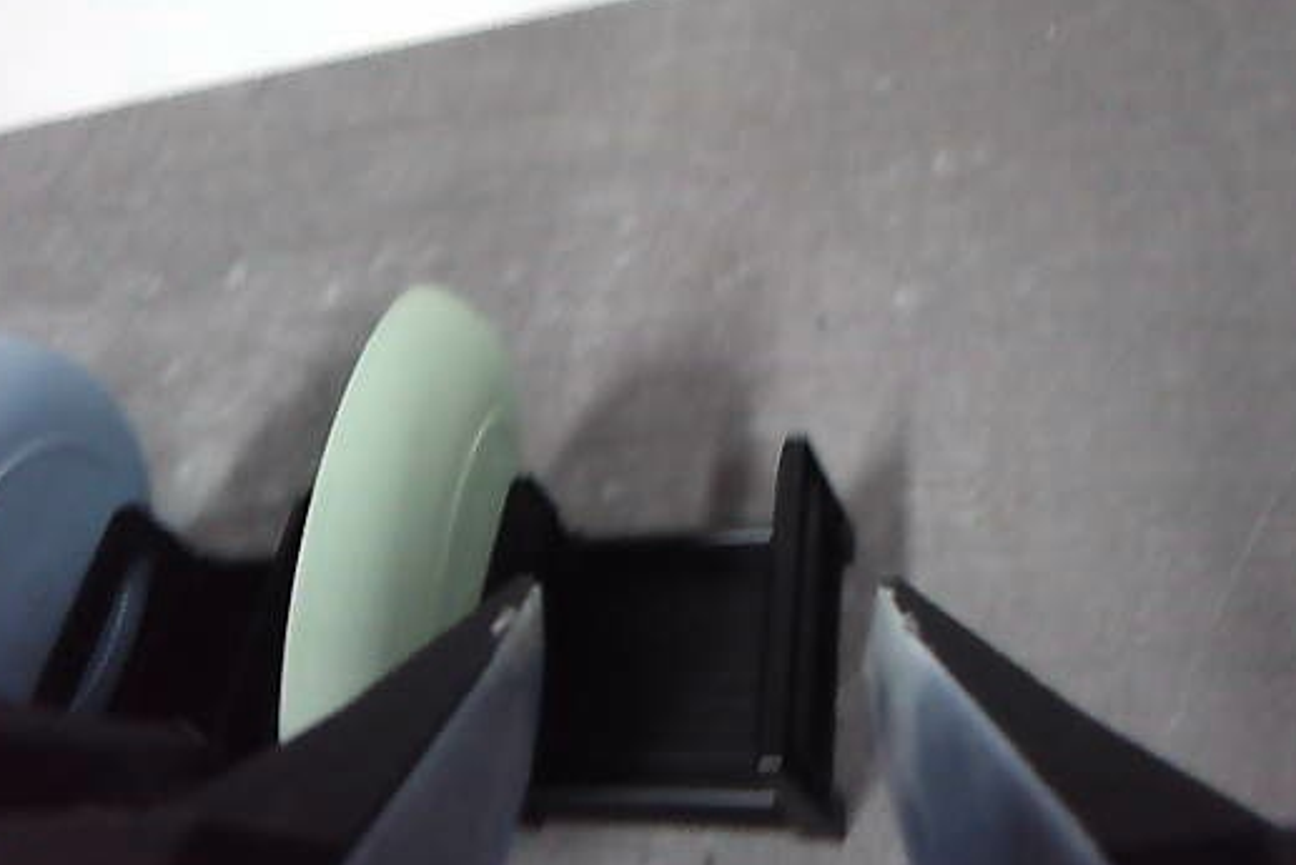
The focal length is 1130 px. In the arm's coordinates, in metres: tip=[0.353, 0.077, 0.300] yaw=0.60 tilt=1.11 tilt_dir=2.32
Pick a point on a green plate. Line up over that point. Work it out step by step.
Green plate: pixel (419, 467)
Where the gripper would land: below the image
Offset right in the image ~ -0.115 m
Offset up in the image ~ 0.121 m
Image right, in the arm's axes = (cos(yaw), sin(yaw)) = (cos(0.60), sin(0.60)) = (0.825, 0.565)
Image up, in the arm's axes = (-sin(yaw), cos(yaw)) = (-0.565, 0.825)
Move = offset right * image right + offset up * image up = -0.115 * (0.825, 0.565) + 0.121 * (-0.565, 0.825) = (-0.163, 0.035) m
Target = tip + move = (0.353, 0.077) + (-0.163, 0.035) = (0.190, 0.112) m
Length of the move = sqrt((-0.163)**2 + 0.035**2) = 0.167 m
Lined up before moving (within 0.02 m)? 0.167 >= 0.02, so no
